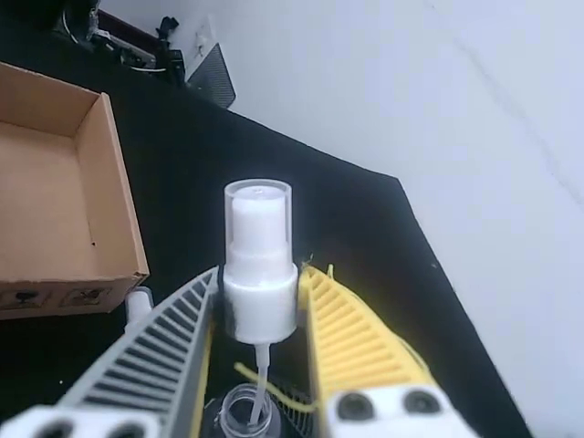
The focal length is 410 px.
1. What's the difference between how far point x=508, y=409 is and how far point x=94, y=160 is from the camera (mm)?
260 mm
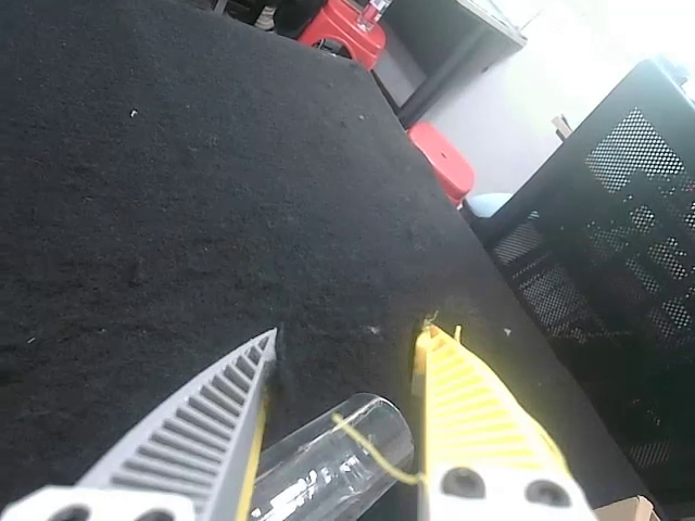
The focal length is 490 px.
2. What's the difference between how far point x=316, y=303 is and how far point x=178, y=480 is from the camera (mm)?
199 mm
